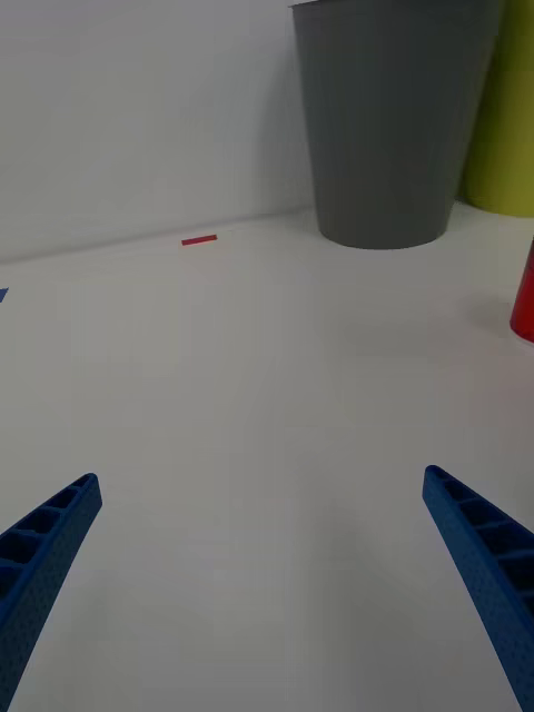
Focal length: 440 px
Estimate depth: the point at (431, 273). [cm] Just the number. 43.0
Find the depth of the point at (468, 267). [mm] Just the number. 431
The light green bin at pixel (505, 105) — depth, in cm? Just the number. 46.8
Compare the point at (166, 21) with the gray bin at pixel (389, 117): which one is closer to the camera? gray bin at pixel (389, 117)
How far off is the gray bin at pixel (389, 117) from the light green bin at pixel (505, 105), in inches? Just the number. 6.7
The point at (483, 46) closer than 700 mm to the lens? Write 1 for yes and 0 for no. 1
